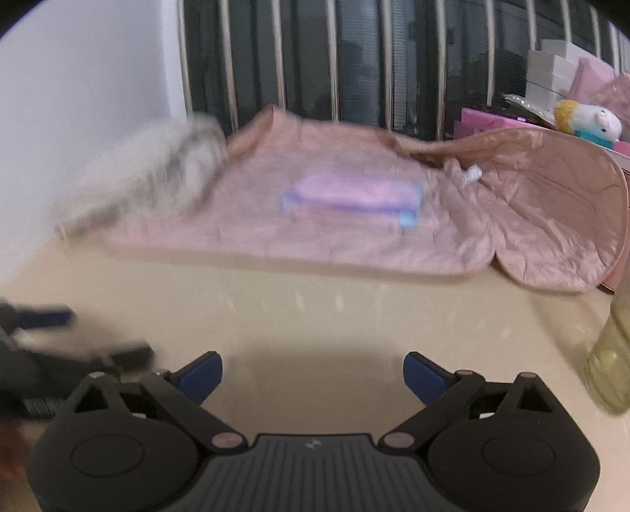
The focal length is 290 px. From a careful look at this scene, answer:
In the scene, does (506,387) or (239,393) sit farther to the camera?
(239,393)

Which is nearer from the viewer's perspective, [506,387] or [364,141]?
[506,387]

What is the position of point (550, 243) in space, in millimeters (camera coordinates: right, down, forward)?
(282, -50, 262)

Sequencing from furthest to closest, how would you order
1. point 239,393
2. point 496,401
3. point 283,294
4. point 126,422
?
point 283,294
point 239,393
point 496,401
point 126,422

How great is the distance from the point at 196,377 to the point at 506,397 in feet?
0.351

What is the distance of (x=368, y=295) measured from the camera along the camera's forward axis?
21.8cm

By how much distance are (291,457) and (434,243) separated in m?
0.258

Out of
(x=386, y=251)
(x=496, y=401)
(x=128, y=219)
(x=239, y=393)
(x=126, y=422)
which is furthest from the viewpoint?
(x=128, y=219)

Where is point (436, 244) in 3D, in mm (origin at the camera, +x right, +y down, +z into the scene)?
(119, -40, 263)

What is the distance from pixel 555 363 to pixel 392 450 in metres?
0.187

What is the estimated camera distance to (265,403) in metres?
0.148

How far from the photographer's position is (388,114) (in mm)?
618

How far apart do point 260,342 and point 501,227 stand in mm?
299

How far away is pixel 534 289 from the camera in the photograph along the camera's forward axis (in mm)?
216

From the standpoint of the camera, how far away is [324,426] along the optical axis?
13.7 centimetres

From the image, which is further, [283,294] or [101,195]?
[101,195]

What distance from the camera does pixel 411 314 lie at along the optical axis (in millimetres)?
201

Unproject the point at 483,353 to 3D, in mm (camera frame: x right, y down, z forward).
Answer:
(113, 44, 168)

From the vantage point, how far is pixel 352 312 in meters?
0.204

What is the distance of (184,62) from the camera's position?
0.561 m

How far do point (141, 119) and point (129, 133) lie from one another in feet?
0.218

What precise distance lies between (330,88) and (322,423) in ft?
2.394

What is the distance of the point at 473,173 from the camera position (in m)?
0.338
